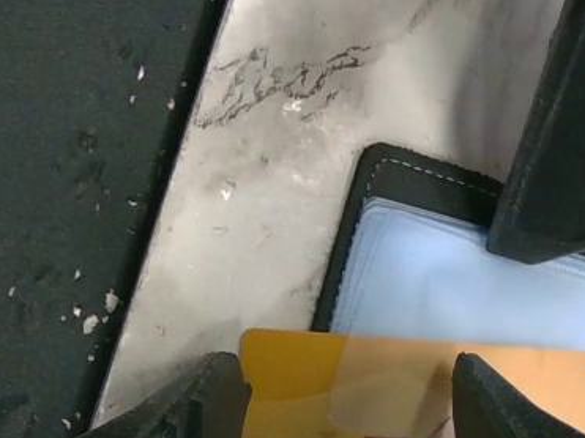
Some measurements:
I'd like the distance from the camera to pixel (x=577, y=399). (Unit: millimetres) Just the number. Answer: 162
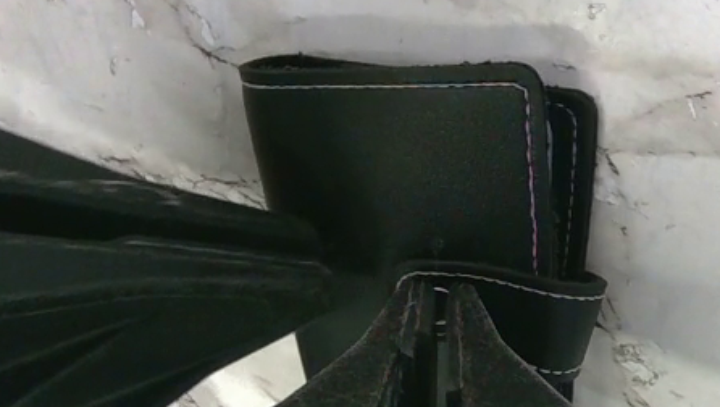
I'd like the distance from the camera to pixel (x=386, y=170). (Unit: millimetres) Just the number. Answer: 149
